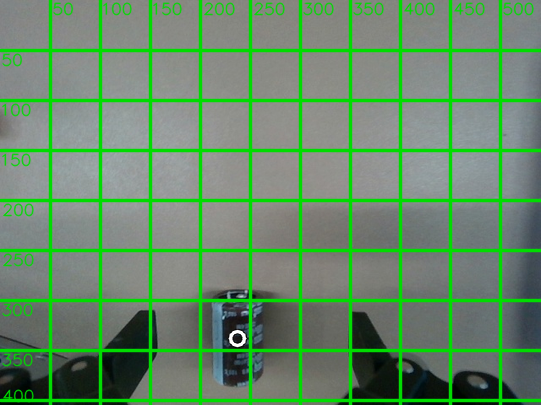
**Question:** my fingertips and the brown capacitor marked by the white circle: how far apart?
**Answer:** 2 cm

